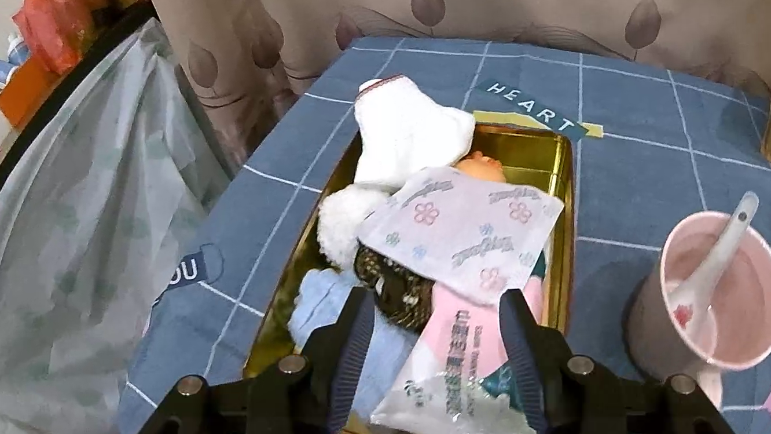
- What distance separates the floral-printed white cloth at (475, 236) from the camera in centimeters? No need to be exact. Format: JSON
- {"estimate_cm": 19}
- Can you measure the floral-printed white cloth at (475, 236) to the pink cup at (655, 330) in centimeters? No need to be exact. Format: JSON
- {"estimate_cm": 12}
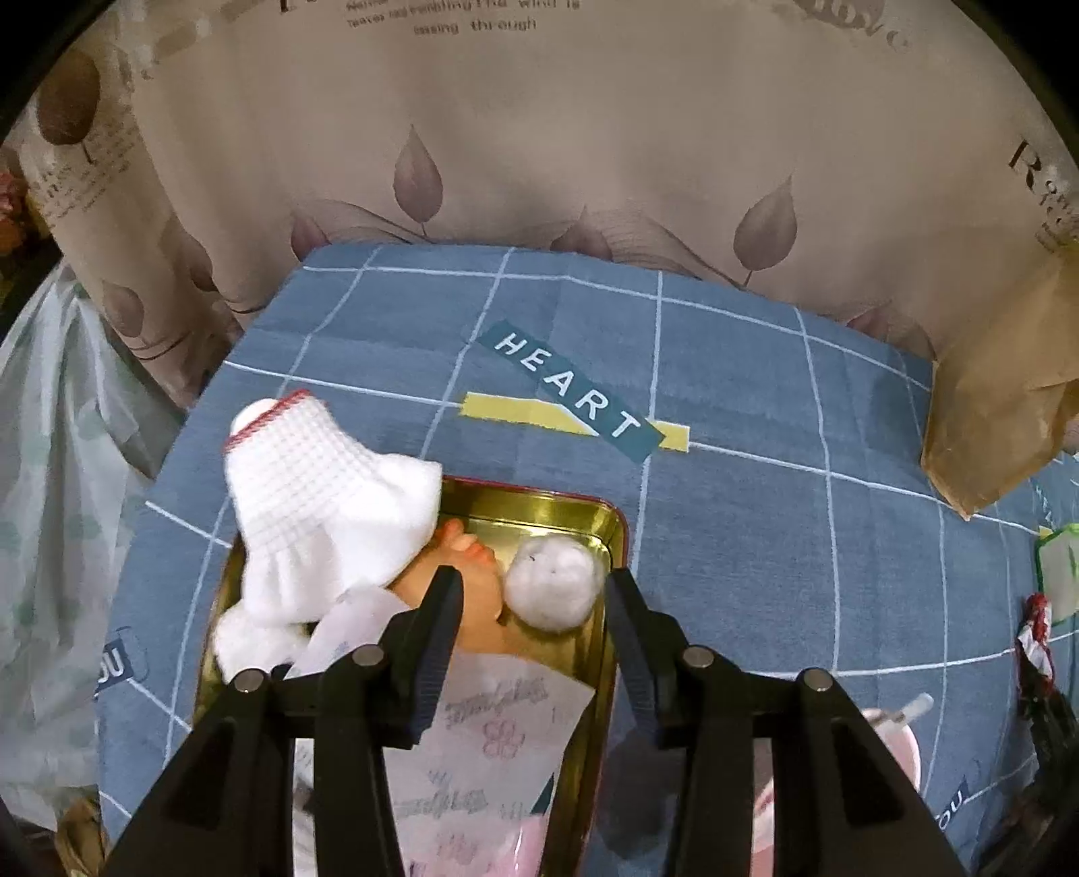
- What distance separates the gold tin from the camera in centimeters? No need to be exact. Format: JSON
- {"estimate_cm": 18}
- Can you measure the white pompom at (552, 579) to the gold tin at (504, 516) in centimeters? No need to be exact. Format: JSON
- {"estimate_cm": 4}
